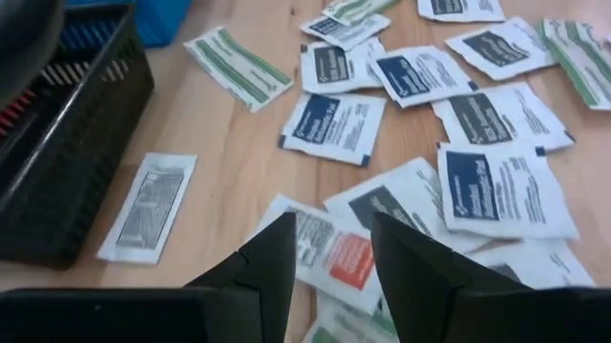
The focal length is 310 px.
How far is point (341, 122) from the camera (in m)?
0.177
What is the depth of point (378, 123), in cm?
17.3
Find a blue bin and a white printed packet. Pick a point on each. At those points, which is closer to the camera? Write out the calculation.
Blue bin: at (159, 13), depth ≈ 21.8 cm
White printed packet: at (501, 191), depth ≈ 13.9 cm
Compare the depths: 13.9 < 21.8
Closer: white printed packet
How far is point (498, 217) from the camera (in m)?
0.133
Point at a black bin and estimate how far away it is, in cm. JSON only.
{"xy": [69, 122], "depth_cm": 13.2}
